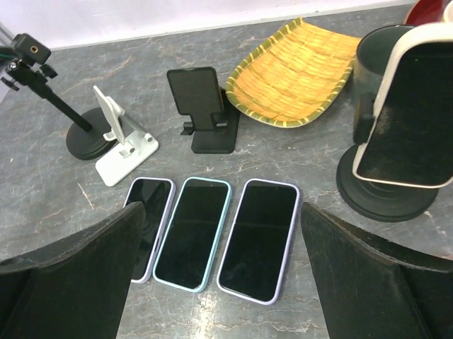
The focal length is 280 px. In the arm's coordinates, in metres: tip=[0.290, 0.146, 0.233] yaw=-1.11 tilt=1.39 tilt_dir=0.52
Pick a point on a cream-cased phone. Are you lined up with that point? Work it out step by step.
Cream-cased phone: at (407, 116)
Going straight down, the gripper lands at: (272, 271)
Offset right in the picture: about 0.115 m
Offset up in the picture: about 0.060 m
Picture right, in the arm's axes = (cos(yaw), sin(yaw)) = (cos(-1.11), sin(-1.11)) = (0.445, -0.896)
Picture up, in the arm's axes = (-sin(yaw), cos(yaw)) = (0.896, 0.445)
Move = offset right * picture right + offset up * picture up = 0.115 * (0.445, -0.896) + 0.060 * (0.896, 0.445) = (0.105, -0.076) m
New position = tip + move = (0.290, 0.146) + (0.105, -0.076) = (0.395, 0.070) m
Length of the move = sqrt(0.105^2 + (-0.076)^2) = 0.130 m
Lined up (within 0.02 m)? 0.130 >= 0.02, so no
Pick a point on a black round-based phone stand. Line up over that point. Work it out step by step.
Black round-based phone stand: at (386, 191)
Going straight down, the gripper lands at: (272, 271)
Offset right in the picture: about 0.140 m
Offset up in the picture: about 0.079 m
Picture right, in the arm's axes = (cos(yaw), sin(yaw)) = (cos(-1.11), sin(-1.11)) = (0.445, -0.896)
Picture up, in the arm's axes = (-sin(yaw), cos(yaw)) = (0.896, 0.445)
Move = offset right * picture right + offset up * picture up = 0.140 * (0.445, -0.896) + 0.079 * (0.896, 0.445) = (0.133, -0.090) m
New position = tip + move = (0.290, 0.146) + (0.133, -0.090) = (0.423, 0.056) m
Length of the move = sqrt(0.133^2 + (-0.090)^2) = 0.161 m
Lined up before moving (within 0.02 m)? 0.161 >= 0.02, so no
